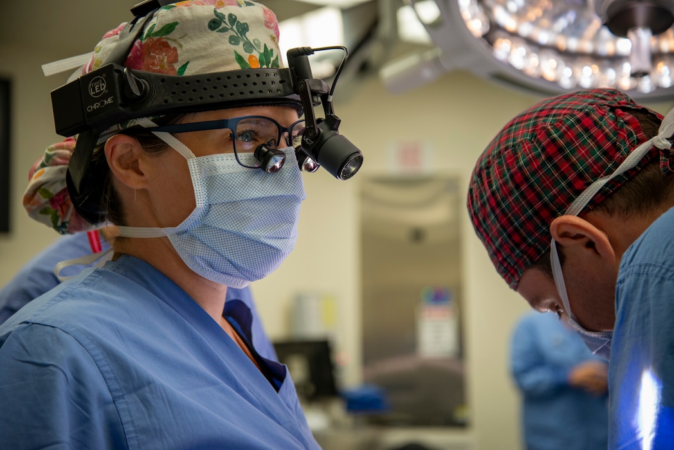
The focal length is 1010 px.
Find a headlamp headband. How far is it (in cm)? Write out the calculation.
Position in the image: (160, 95)
Edges: (53, 105), (292, 83)
Apparent size = sqrt((292 - 53)^2 + (105 - 83)^2) = 240 px
Physical size ≈ 21.5 cm
Depth = focal length * physical size / apparent size = 1010 * 21.5 / 240 = 90.5 cm
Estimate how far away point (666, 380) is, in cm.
71.4
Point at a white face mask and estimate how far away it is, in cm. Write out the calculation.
Position in the image: (234, 216)
Edges: (121, 235), (304, 193)
Apparent size = sqrt((304 - 121)^2 + (235 - 193)^2) = 188 px
Physical size ≈ 17.4 cm
Depth = focal length * physical size / apparent size = 1010 * 17.4 / 188 = 93.5 cm
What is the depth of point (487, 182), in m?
0.95
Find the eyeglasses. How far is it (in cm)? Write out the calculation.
Position in the image: (248, 137)
Edges: (148, 128), (300, 143)
Apparent size = sqrt((300 - 148)^2 + (143 - 128)^2) = 153 px
Physical size ≈ 14.2 cm
Depth = focal length * physical size / apparent size = 1010 * 14.2 / 153 = 93.7 cm
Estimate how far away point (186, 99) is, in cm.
90.2
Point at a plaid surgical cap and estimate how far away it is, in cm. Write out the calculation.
Position in the image: (549, 171)
Edges: (482, 241), (625, 94)
Apparent size = sqrt((625 - 482)^2 + (241 - 94)^2) = 205 px
Physical size ≈ 18.6 cm
Depth = focal length * physical size / apparent size = 1010 * 18.6 / 205 = 91.6 cm
